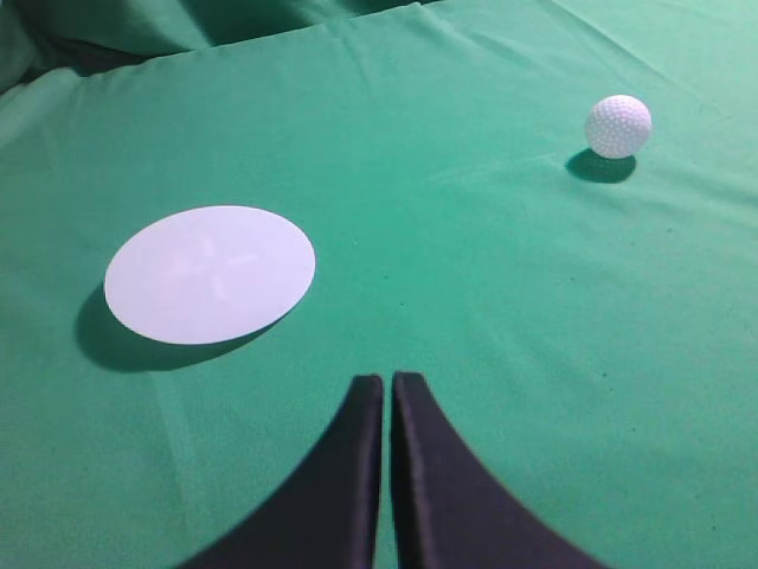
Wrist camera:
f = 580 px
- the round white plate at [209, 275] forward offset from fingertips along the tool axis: 8.4 inches
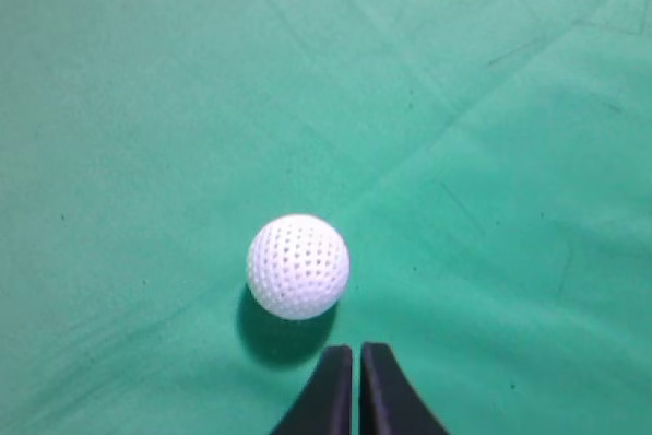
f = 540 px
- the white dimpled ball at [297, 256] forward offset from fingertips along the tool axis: 3.0 inches
